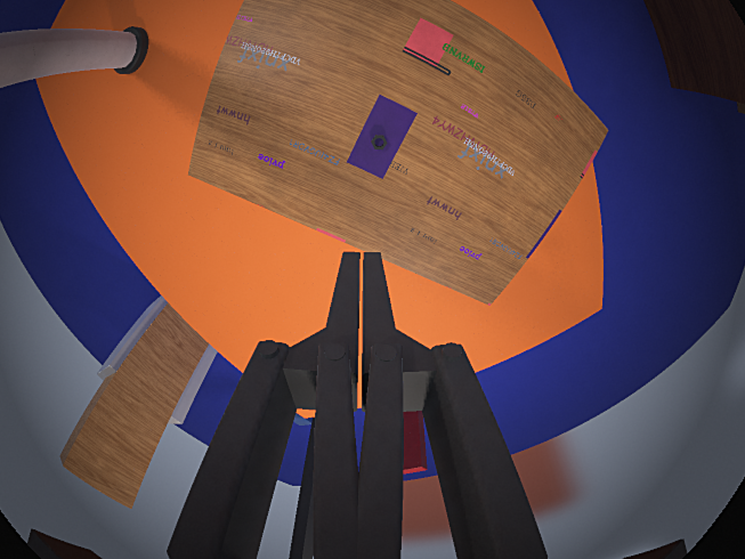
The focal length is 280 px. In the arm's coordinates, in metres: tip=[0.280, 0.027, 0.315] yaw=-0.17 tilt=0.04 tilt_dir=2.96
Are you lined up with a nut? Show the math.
Nut: at (381, 146)
Spot straight below the gripper: (372, 149)
Error right in the picture ≈ 0.012 m
Error up in the picture ≈ 0.006 m
Picture right, in the arm's axes = (cos(yaw), sin(yaw)) = (cos(-0.17), sin(-0.17)) = (0.986, -0.169)
Picture up, in the arm's axes = (-sin(yaw), cos(yaw)) = (0.169, 0.986)
Move = error right × picture right + error up × picture up = 0.012 × (0.986, -0.169) + 0.006 × (0.169, 0.986) = (0.013, 0.004) m
New position = tip + move = (0.280, 0.027) + (0.013, 0.004) = (0.293, 0.031) m
Length of the move = √(0.013² + 0.004²) = 0.014 m
Lined up (within 0.02 m)? 0.014 < 0.02, so yes
